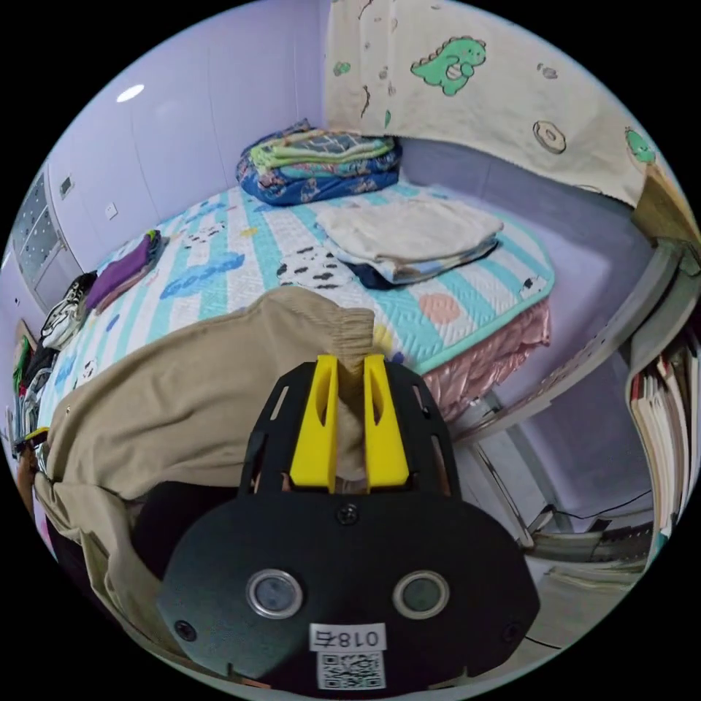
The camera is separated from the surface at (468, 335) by 296 millimetres.
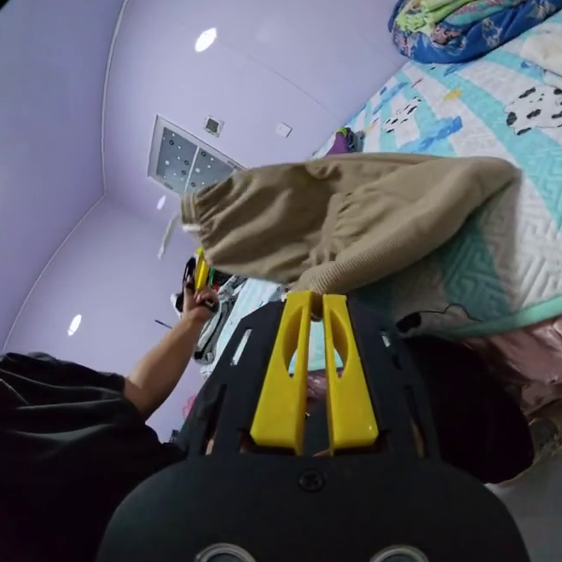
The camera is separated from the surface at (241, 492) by 41 millimetres.
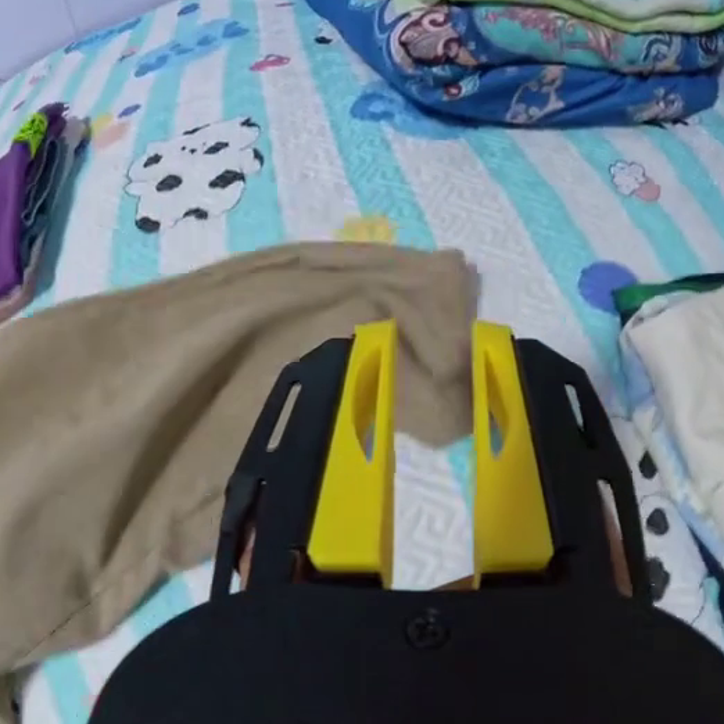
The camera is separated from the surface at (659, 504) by 245 millimetres.
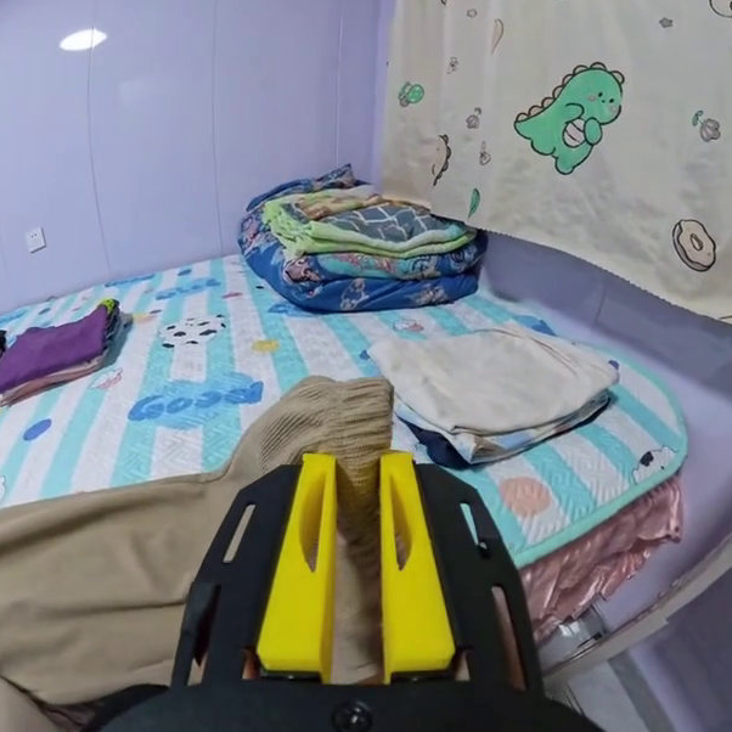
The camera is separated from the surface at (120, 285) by 1338 millimetres.
